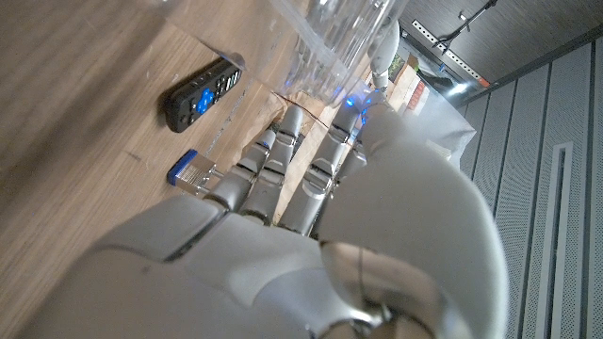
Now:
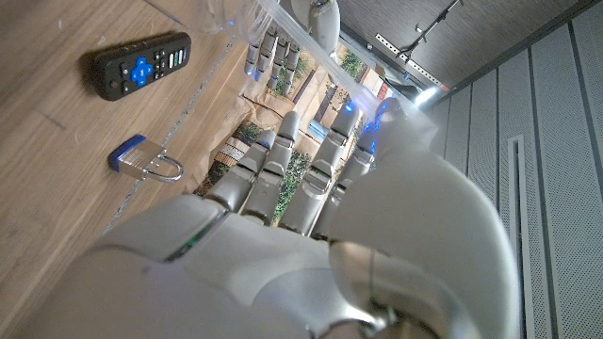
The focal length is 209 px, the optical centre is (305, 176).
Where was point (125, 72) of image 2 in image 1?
[194, 106]
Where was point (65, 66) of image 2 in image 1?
[147, 108]
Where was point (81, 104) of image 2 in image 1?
[154, 135]
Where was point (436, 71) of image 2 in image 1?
[477, 63]
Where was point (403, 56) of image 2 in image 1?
[441, 46]
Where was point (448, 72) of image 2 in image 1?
[491, 66]
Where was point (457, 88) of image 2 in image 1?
[499, 84]
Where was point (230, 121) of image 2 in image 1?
[262, 118]
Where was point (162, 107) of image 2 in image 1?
[211, 120]
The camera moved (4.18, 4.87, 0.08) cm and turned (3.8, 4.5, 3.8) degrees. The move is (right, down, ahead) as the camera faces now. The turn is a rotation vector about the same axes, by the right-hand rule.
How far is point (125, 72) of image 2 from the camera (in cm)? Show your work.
Same point in image 1: (194, 106)
Lens distortion: small, but non-square pixels can throw off triangulation
Estimated depth ≈ 19.7 cm
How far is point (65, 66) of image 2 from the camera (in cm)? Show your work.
Same point in image 1: (147, 108)
Lens distortion: small, but non-square pixels can throw off triangulation
Estimated depth ≈ 16.6 cm
